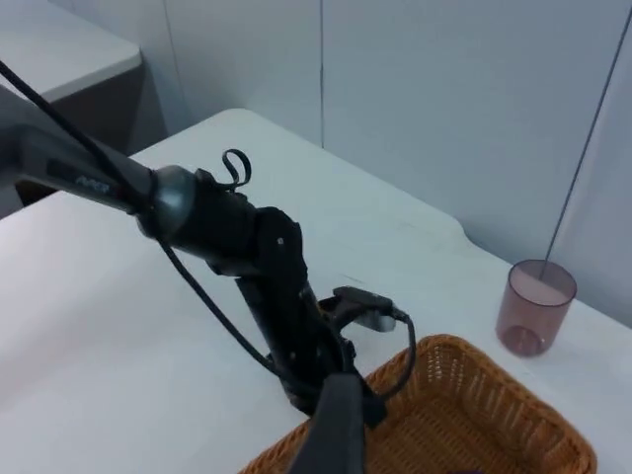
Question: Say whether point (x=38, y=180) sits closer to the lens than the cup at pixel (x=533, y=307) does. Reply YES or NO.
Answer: YES

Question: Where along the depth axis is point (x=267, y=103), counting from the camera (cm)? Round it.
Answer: approx. 108cm

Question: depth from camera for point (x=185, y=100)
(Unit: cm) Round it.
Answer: approx. 130cm

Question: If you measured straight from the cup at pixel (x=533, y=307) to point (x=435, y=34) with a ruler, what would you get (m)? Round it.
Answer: approx. 0.35m

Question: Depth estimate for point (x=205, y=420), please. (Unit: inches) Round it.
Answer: approx. 25in

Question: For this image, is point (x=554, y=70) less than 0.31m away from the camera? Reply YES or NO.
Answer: NO

